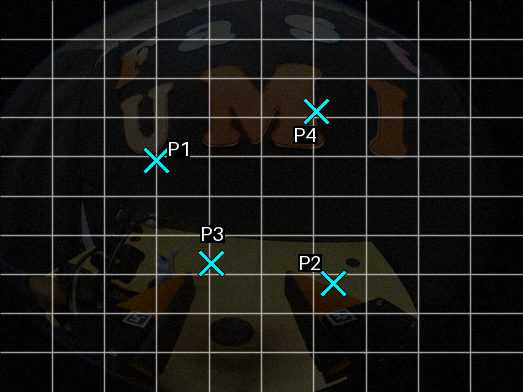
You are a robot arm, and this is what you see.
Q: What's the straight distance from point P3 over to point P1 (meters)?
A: 0.469
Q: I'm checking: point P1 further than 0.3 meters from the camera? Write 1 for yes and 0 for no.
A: 1
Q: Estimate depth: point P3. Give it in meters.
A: 0.523
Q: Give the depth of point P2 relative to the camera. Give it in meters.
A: 0.438
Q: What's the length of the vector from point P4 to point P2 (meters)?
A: 0.546
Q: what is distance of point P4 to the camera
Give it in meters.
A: 0.446
